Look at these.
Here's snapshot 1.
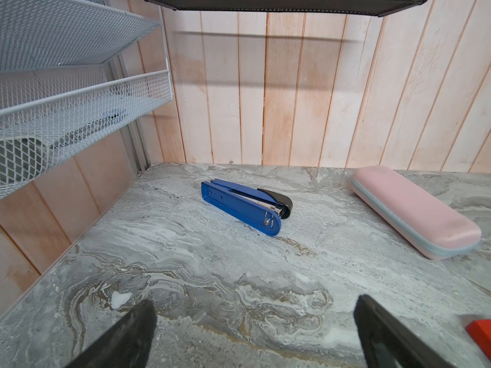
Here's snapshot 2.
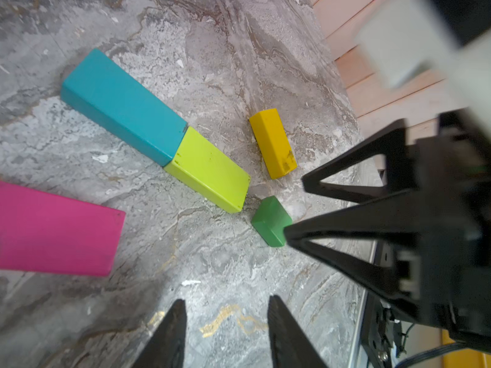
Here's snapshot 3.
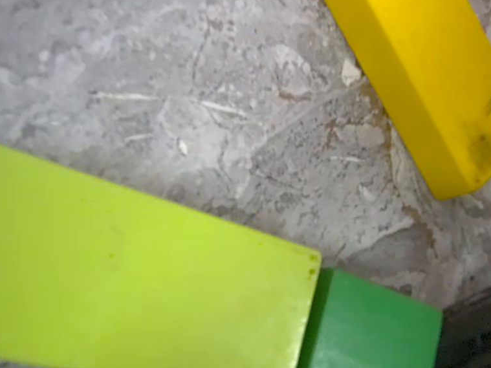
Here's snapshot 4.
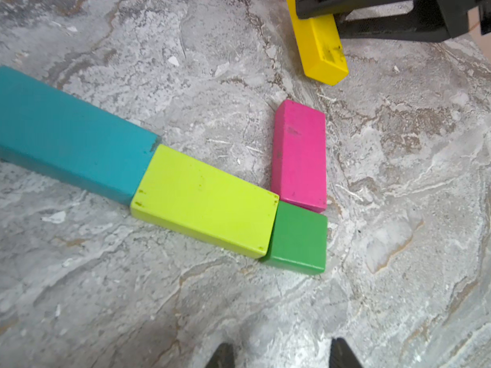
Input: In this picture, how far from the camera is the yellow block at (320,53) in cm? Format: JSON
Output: {"value_cm": 16.4}
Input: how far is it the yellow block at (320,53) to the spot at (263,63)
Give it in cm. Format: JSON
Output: {"value_cm": 3.7}
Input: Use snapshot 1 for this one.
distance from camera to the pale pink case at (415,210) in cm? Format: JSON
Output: {"value_cm": 26.0}
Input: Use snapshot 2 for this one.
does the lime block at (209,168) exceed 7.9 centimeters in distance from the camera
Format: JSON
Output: {"value": true}
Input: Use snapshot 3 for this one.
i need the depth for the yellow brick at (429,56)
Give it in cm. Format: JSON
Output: {"value_cm": 10.1}
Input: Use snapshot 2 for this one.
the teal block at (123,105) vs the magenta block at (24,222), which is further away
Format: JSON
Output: {"value": "teal block"}
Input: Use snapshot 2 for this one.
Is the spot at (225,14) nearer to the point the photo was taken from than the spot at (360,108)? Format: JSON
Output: {"value": true}
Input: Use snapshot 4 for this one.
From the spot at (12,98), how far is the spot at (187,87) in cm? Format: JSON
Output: {"value_cm": 7.1}
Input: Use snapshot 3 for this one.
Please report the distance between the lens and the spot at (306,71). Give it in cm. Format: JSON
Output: {"value_cm": 10.8}
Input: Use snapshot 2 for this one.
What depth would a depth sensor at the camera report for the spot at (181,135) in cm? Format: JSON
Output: {"value_cm": 12.5}
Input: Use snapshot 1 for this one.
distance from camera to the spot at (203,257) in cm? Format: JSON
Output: {"value_cm": 26.0}
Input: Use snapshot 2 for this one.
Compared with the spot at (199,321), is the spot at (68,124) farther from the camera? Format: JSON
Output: {"value": false}
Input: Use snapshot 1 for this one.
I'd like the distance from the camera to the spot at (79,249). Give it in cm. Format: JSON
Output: {"value_cm": 27.8}
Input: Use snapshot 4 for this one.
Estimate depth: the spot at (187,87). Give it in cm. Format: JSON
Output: {"value_cm": 15.4}
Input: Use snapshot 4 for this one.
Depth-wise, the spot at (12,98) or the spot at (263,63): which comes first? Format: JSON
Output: {"value": "spot at (12,98)"}
